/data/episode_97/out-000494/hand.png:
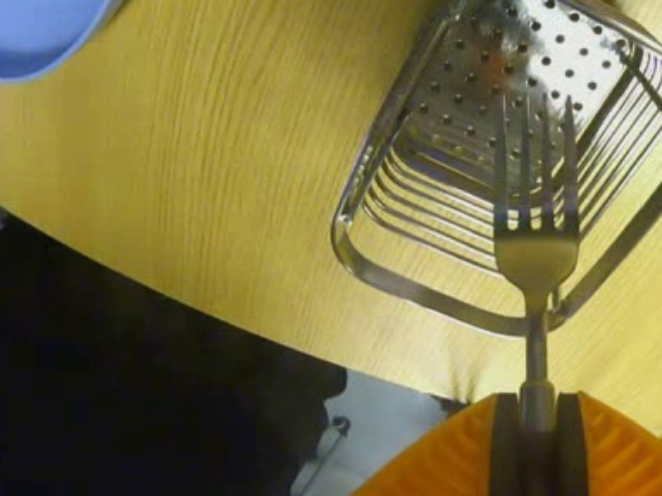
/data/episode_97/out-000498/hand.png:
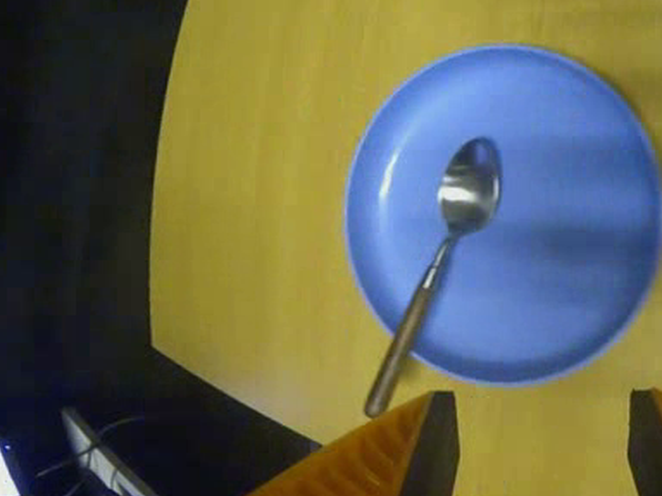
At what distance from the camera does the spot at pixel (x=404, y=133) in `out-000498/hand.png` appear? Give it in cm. 33.8 cm
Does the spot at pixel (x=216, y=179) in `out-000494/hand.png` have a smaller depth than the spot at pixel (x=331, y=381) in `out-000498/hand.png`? yes
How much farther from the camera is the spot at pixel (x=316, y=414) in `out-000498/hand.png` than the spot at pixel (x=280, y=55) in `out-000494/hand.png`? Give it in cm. 22.4 cm
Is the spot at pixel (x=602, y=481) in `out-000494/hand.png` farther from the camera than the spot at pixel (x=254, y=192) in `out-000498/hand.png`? no
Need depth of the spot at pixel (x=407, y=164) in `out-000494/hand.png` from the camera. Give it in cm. 22.3 cm
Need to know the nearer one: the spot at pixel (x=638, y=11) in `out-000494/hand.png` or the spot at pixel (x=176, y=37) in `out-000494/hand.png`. the spot at pixel (x=638, y=11) in `out-000494/hand.png`
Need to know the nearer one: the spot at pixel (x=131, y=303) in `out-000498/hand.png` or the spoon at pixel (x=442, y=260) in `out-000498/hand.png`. the spoon at pixel (x=442, y=260) in `out-000498/hand.png`
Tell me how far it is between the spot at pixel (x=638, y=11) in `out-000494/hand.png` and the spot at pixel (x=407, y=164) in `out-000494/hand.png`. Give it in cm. 11.3 cm
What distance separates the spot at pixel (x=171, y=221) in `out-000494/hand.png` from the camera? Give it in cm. 30.8 cm
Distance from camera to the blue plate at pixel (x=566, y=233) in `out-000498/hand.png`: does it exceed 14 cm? yes
